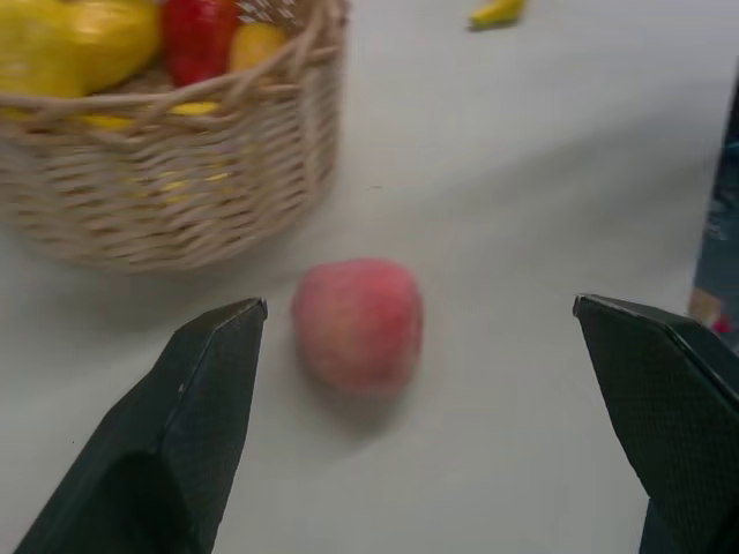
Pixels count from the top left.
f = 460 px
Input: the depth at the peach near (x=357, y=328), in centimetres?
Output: 18.8 centimetres.
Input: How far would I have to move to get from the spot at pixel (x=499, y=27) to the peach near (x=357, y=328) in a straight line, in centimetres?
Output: 34.3 centimetres.
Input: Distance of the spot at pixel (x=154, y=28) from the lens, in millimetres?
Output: 250 millimetres.
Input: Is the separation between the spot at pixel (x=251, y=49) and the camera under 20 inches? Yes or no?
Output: Yes.
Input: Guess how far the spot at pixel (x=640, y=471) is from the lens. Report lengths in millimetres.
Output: 77 millimetres.
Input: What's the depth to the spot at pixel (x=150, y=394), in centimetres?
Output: 6.2 centimetres.
